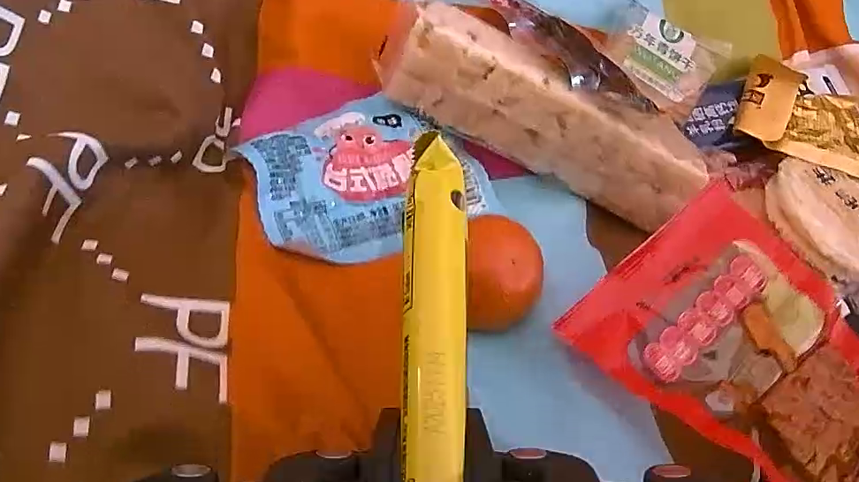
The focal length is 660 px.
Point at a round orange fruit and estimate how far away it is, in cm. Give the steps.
Location: (505, 259)
Edges: (505, 217), (505, 329)
Size in pixels = 329 − 217 = 112 px
Actual size ≈ 3.5 cm
Distance from the camera = focal length × actual size / size in pixels = 660 × 3.5 / 112 = 20.6 cm
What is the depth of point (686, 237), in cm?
20.2
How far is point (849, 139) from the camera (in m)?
0.28
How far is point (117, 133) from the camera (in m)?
0.19
